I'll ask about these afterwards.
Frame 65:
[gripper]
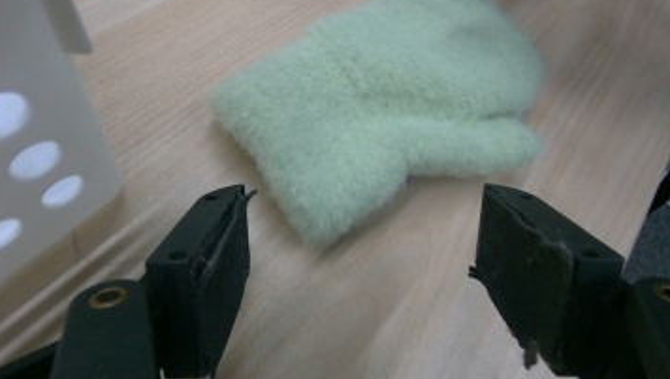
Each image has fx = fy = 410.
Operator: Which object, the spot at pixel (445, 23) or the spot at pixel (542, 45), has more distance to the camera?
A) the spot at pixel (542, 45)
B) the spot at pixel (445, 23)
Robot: A
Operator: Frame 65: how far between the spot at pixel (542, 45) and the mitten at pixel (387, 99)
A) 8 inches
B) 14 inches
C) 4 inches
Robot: C
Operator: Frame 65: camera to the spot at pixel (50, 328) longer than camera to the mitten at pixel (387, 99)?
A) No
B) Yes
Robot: A
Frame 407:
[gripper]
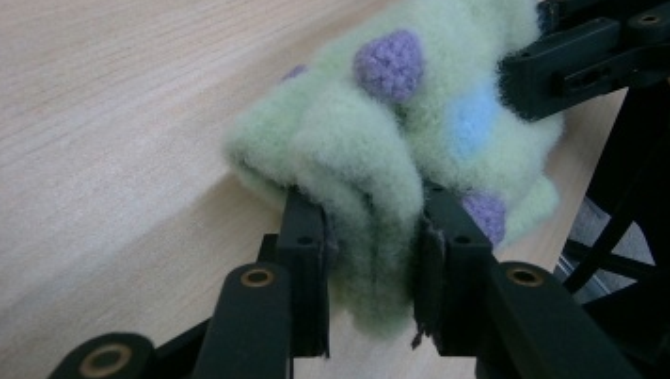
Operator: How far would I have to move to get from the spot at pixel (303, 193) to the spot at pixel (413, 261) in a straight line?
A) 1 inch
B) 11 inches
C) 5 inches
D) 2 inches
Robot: A
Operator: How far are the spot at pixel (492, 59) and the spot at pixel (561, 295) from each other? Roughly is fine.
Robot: 3 inches
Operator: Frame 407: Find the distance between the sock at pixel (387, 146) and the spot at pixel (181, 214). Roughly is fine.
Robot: 2 inches
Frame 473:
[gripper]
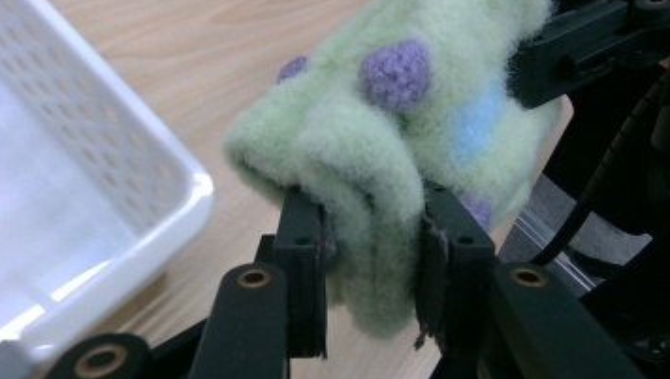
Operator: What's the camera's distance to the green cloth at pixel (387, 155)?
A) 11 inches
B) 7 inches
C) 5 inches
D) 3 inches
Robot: D
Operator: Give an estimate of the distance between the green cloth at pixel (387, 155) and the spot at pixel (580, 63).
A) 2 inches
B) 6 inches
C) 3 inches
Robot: C
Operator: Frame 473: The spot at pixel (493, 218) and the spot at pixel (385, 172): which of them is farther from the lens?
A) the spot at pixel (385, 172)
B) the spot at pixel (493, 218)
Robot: B
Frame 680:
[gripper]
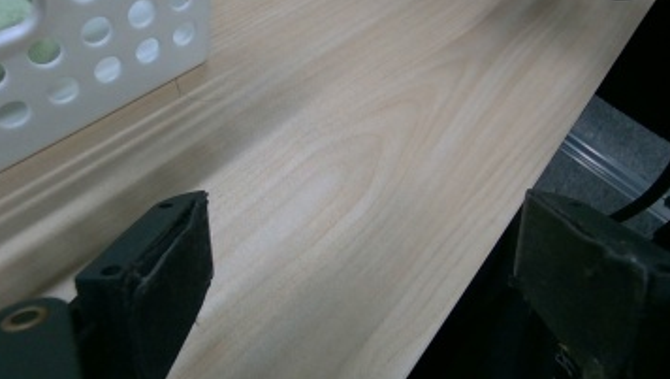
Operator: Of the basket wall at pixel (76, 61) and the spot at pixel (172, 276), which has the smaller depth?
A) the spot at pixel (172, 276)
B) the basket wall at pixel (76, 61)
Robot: A
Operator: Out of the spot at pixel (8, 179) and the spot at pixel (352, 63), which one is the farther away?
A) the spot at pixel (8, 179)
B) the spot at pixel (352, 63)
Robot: B
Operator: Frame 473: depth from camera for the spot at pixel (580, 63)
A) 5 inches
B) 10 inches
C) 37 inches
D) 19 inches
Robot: A
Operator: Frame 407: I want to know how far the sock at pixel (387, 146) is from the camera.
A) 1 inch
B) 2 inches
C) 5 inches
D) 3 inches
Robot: D
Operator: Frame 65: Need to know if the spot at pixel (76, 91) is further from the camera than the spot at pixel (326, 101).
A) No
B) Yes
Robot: A
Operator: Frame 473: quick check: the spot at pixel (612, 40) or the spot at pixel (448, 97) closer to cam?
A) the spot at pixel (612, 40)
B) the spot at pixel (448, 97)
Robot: B
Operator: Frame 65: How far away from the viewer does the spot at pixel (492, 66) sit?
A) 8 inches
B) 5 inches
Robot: B
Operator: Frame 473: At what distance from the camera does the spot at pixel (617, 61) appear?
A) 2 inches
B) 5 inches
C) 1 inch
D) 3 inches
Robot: B
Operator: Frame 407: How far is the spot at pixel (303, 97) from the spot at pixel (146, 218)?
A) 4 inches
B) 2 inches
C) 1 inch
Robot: B
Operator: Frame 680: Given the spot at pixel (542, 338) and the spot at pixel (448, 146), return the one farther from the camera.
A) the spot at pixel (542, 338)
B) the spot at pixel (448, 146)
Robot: A
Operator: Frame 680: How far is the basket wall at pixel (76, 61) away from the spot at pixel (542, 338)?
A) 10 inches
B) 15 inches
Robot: A
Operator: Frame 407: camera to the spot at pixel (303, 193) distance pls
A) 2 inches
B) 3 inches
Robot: B
